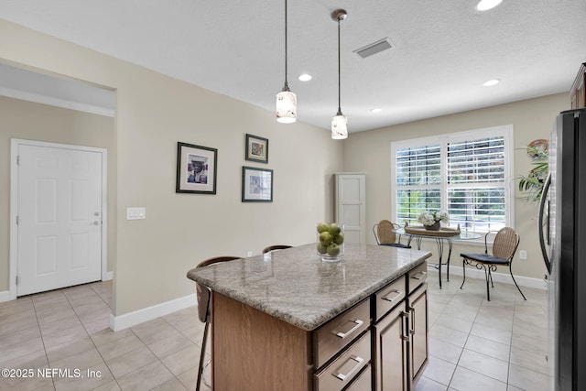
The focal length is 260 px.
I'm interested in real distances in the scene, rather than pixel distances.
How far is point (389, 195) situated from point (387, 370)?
13.5 feet

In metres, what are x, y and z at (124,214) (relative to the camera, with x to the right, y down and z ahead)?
(-1.70, 0.19, 2.64)

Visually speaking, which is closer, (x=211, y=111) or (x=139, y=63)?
(x=139, y=63)

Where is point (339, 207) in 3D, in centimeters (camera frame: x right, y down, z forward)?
(93, 24, 528)

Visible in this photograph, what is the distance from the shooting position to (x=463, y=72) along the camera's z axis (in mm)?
2912

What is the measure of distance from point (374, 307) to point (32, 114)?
4.75 m

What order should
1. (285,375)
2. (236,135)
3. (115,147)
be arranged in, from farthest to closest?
(236,135) → (115,147) → (285,375)

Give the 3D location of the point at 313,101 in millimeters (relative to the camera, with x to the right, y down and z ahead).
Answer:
(295, -1353, 3766)

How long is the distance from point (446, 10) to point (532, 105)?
285 centimetres

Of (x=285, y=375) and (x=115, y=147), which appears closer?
(x=285, y=375)

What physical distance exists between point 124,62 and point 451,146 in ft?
15.5

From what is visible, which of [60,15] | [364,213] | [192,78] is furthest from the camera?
[364,213]

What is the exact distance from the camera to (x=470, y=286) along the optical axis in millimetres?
3801

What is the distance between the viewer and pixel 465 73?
2.93m

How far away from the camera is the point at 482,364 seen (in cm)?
203

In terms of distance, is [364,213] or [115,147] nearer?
[115,147]

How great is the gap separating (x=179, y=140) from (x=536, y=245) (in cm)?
496

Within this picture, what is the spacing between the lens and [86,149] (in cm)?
398

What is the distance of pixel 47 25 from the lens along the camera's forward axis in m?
2.12

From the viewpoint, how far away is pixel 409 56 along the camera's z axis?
8.45ft

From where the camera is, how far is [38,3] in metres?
1.89

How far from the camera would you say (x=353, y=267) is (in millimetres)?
1493

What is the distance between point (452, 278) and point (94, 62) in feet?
17.6
